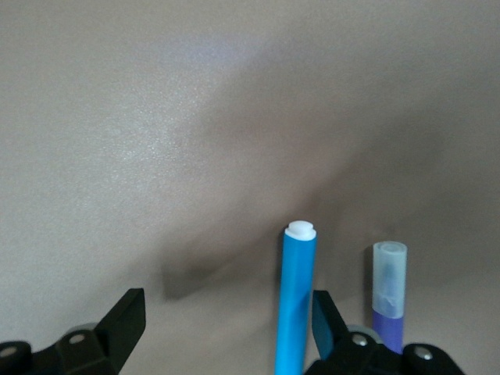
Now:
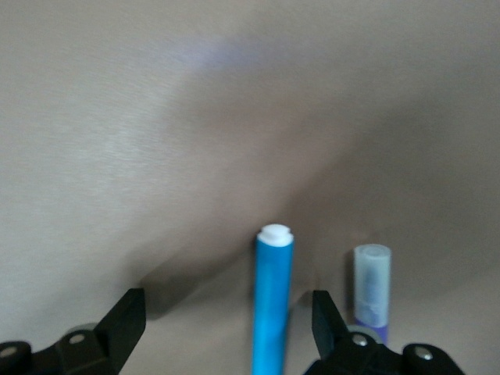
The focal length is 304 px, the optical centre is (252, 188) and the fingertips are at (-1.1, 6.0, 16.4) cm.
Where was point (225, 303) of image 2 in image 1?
[252, 293]
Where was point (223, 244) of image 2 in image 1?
[253, 238]
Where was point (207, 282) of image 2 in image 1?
[235, 273]
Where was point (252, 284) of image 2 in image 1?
[278, 275]
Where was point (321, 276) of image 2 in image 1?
[342, 269]
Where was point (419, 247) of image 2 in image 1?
[433, 244]
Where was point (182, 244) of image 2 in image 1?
[213, 238]
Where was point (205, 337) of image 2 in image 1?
[231, 324]
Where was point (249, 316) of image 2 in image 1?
[274, 306]
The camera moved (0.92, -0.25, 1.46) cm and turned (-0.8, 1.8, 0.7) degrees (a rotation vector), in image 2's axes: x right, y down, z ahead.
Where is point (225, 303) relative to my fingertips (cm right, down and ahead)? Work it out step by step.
Same point in image 1: (252, 293)
Lens distortion: small
With the camera's turn undone = (252, 293) rotated by (0.8, -1.8, -0.7) degrees = (244, 288)
Disparity in x = 244 - 225 = 19 px
Pixels from centre = 244 - 252 = -8 px
Depth = (focal length * move right - pixels from centre * move ahead) / disparity = (304 * 0.92 - (-8) * 1.46) / 19 = (279.68 - (-11.68)) / 19 = 291.36 / 19 = 15.3 cm
Right of the camera = (x - centre x) * depth / focal length = (225 - 252) * 15.3 / 304 = -1.4 cm
Down from the camera = (y - centre y) * depth / focal length = (303 - 188) * 15.3 / 304 = 5.8 cm
Offset = (right, down, depth) - fingertips = (-1.4, 5.8, 15.3) - (-1.1, 6.0, 16.4) = (-0.3, -0.2, -1.1) cm
Is that point where the fingertips would close? yes
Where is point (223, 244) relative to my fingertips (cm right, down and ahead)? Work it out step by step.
Same point in image 1: (253, 238)
Lens distortion: small
With the camera's turn undone = (253, 238) rotated by (0.8, -1.8, -0.7) degrees = (244, 234)
Disparity in x = 244 - 223 = 21 px
Pixels from centre = 244 - 252 = -8 px
Depth = (focal length * move right - pixels from centre * move ahead) / disparity = (304 * 0.92 - (-8) * 1.46) / 21 = (279.68 - (-11.68)) / 21 = 291.36 / 21 = 13.9 cm
Right of the camera = (x - centre x) * depth / focal length = (223 - 252) * 13.9 / 304 = -1.3 cm
Down from the camera = (y - centre y) * depth / focal length = (244 - 188) * 13.9 / 304 = 2.6 cm
Offset = (right, down, depth) - fingertips = (-1.3, 2.6, 13.9) - (-1.1, 6.0, 16.4) = (-0.2, -3.4, -2.5) cm
Is that point where the fingertips would close? no
